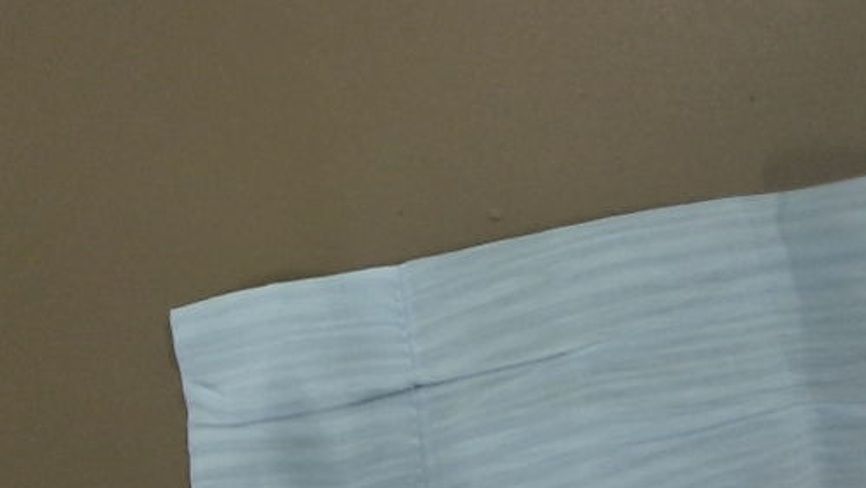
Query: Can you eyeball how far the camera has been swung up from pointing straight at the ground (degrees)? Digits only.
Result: 12
